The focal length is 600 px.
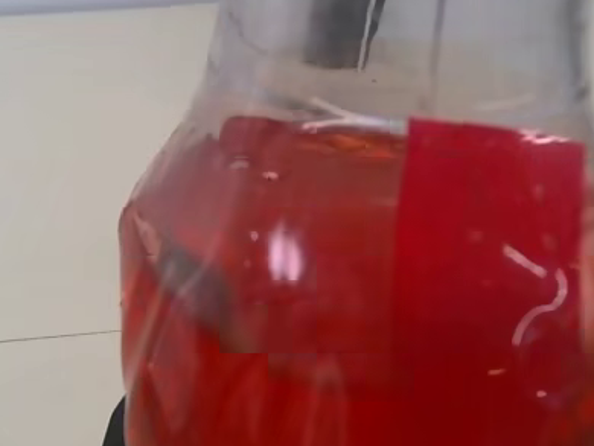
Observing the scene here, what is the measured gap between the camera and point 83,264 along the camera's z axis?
0.717ft

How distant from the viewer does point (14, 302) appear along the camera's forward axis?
20.1 centimetres

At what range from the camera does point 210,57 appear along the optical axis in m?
0.365

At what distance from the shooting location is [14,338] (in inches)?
7.36

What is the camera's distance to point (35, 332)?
0.190 m

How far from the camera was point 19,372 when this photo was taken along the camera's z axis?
0.577ft

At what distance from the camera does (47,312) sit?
19.7 centimetres
